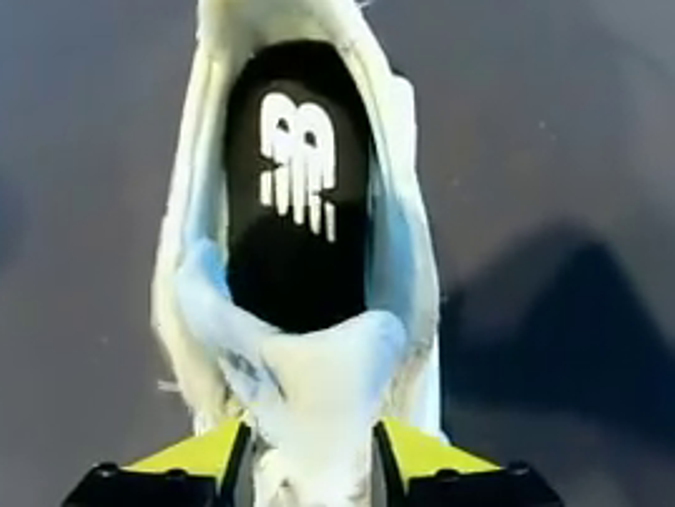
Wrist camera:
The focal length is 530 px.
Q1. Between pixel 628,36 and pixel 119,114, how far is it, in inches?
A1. 11.1 inches.

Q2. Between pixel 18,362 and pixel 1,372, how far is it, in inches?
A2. 0.6 inches.

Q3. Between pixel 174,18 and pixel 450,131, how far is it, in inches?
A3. 6.3 inches.

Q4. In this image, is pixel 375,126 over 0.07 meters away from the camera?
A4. Yes.

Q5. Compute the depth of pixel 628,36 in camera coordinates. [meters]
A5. 0.244 meters.

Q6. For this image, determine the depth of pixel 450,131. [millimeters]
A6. 247 millimeters.

